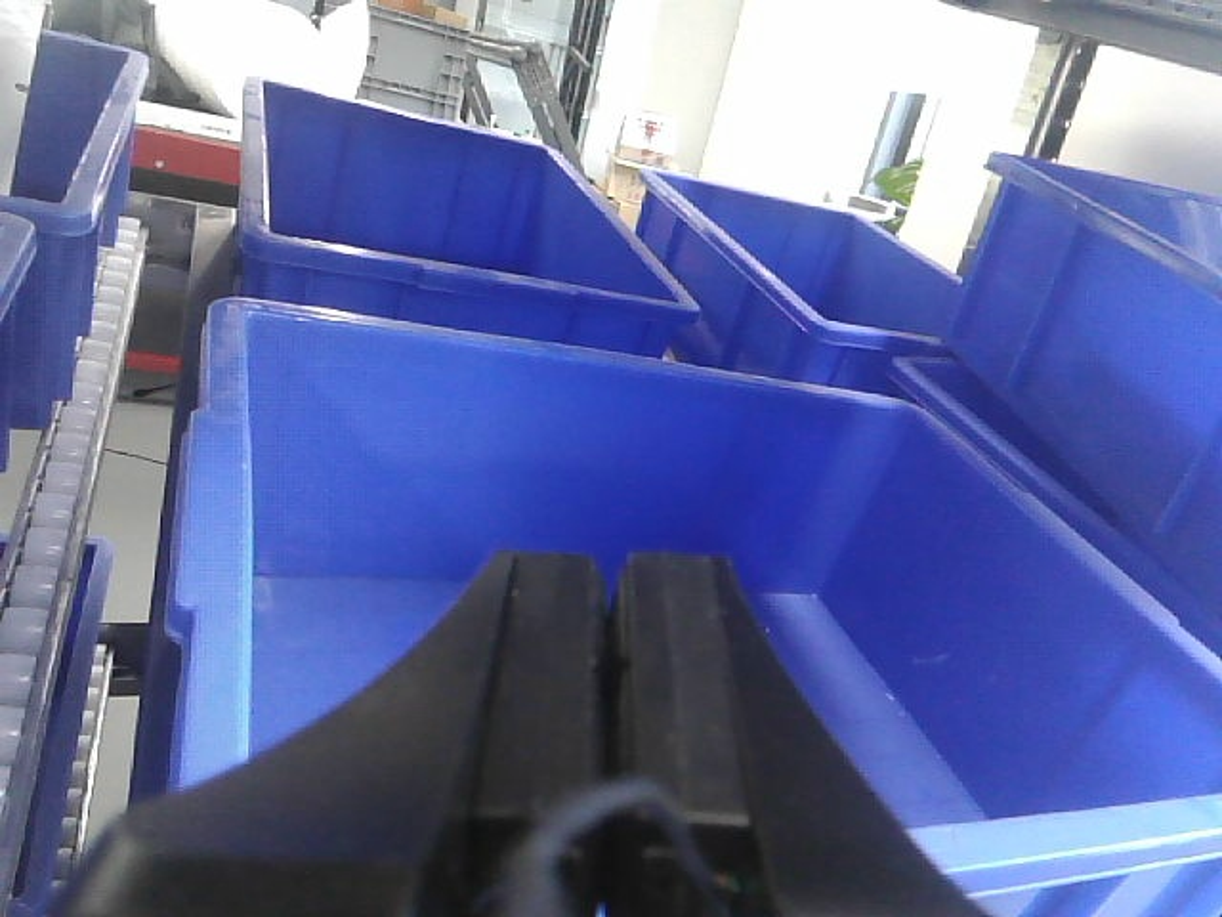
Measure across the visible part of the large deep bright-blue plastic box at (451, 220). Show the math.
Real size ≈ 33.5 cm
Endpoints: (241, 186), (648, 252)
Size in pixels = √((648 - 241)² + (252 - 186)²) = 412 px
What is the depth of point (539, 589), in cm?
10.8
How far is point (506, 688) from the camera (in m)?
0.090
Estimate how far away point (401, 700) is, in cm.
8.5
